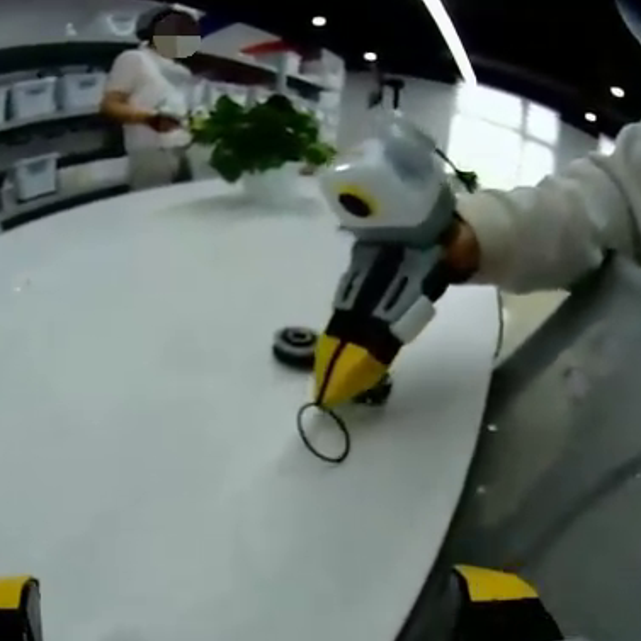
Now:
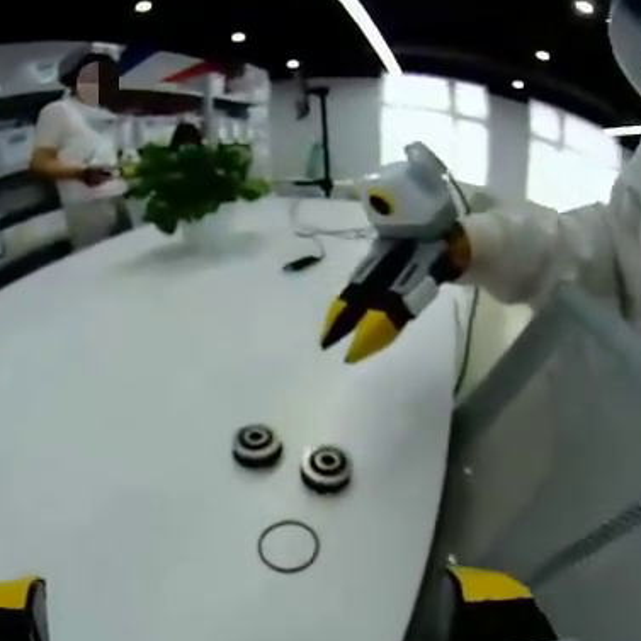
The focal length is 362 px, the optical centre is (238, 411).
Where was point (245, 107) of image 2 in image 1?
[318, 91]
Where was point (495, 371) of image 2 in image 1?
[532, 339]
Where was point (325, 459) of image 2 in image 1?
hidden
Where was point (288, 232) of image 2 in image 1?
hidden
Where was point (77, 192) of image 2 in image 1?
[143, 138]
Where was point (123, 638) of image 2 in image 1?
[118, 508]
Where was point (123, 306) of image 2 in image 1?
[176, 234]
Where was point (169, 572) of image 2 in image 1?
[186, 447]
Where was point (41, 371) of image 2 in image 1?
[86, 274]
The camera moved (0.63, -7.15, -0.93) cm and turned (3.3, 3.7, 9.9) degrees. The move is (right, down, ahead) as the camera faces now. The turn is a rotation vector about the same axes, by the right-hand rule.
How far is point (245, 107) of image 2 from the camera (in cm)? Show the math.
Match in image 1: (318, 91)
Lens distortion: too large to triangulate
Estimated depth ≈ 302.9 cm
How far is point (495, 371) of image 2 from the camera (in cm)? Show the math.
Match in image 1: (532, 339)
Lens distortion: too large to triangulate
Estimated depth ≈ 30.2 cm
